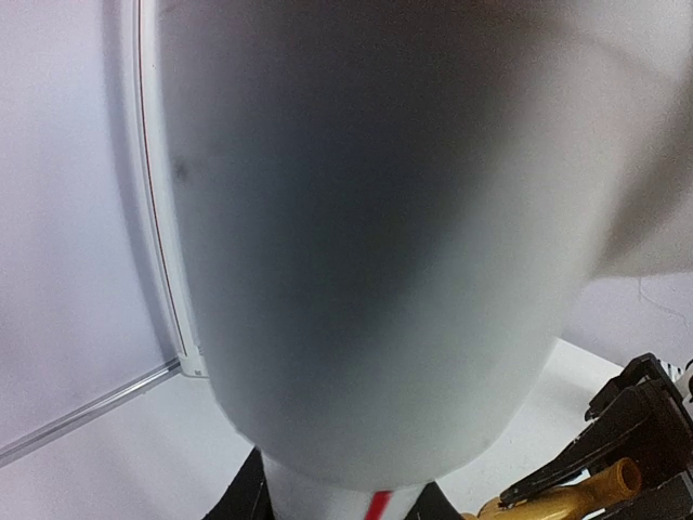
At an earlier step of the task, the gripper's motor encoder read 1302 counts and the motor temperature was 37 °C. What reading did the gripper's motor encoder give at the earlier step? The gripper's motor encoder read 1302 counts.
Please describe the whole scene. A smooth, white-to-grey rounded object fills much of the view, with a narrower white part bearing a red mark beneath it and dark gripper parts on either side. At the lower right, a black gripper is next to a yellowish-brown tubular object. The surroundings are mostly white, with a pale surface, a light wall and a metallic strip along the left side.
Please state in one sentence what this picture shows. The picture shows a large, pale, rounded object very close to the camera, with black gripper parts and a yellowish-brown tubular object visible in a white work area.
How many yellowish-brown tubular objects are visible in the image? There is one yellowish-brown tubular object visible.
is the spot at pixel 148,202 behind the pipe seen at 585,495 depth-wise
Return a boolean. True
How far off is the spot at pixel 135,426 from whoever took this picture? Approx. 0.433 meters
